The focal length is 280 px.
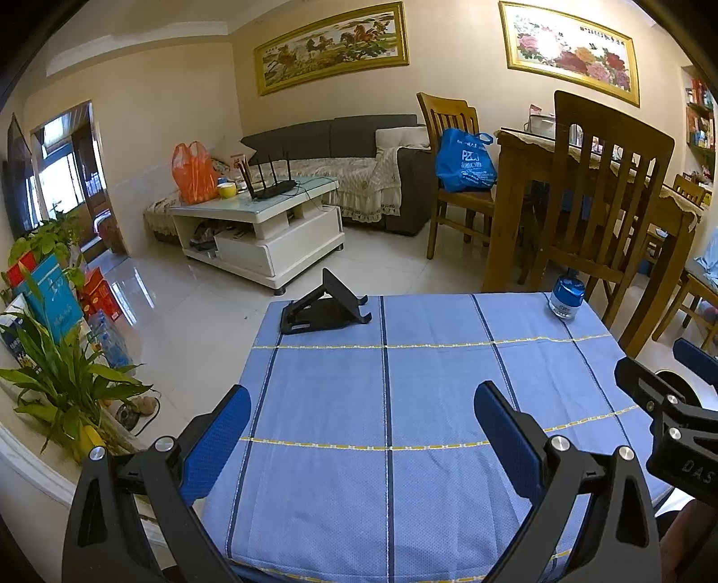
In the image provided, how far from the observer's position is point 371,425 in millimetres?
293

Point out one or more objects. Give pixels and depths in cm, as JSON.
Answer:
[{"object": "blue checked cloth", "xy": [403, 394], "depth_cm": 32.3}, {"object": "orange bag", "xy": [192, 172], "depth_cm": 132.8}, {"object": "black folding phone stand", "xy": [323, 306], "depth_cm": 46.0}, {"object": "blue-lidded jar", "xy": [566, 299], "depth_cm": 38.2}, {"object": "white coffee table", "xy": [264, 224], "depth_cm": 118.2}, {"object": "dining table", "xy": [508, 213], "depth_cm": 77.8}]

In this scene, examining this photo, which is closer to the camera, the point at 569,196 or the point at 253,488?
the point at 253,488

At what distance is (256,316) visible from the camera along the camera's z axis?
3.962 feet

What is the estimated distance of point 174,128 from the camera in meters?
2.04

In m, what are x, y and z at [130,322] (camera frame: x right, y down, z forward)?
(-1.423, 0.077, 1.261)

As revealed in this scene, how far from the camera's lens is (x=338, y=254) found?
5.242ft

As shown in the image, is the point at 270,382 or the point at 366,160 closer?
the point at 270,382

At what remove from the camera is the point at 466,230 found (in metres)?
1.21

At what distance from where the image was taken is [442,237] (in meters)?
1.68

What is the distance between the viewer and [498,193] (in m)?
0.76

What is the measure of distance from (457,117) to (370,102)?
1.26 metres

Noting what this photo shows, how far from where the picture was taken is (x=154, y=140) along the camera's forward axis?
6.248ft

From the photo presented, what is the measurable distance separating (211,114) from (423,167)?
2814 millimetres

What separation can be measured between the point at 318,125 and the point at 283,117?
0.67m

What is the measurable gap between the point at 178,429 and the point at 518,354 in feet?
3.30

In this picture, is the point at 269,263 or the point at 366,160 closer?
the point at 269,263

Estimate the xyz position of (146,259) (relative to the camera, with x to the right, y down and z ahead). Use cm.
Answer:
(-207.6, -48.7, 203.3)
